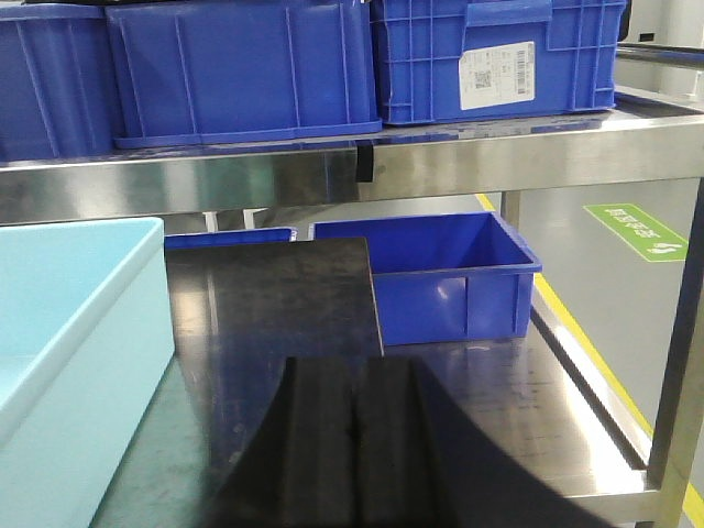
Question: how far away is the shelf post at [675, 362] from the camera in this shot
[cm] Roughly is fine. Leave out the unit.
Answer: 69

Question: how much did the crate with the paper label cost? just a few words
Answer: can't tell from a photo

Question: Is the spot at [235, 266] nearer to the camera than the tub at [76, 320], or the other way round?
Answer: tub at [76, 320]

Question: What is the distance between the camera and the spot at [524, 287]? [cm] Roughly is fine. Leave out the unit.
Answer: 108

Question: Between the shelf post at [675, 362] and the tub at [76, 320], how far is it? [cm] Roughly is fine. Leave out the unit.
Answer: 70

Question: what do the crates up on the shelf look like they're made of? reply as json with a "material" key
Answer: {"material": "plastic"}

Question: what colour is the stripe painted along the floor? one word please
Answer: yellow

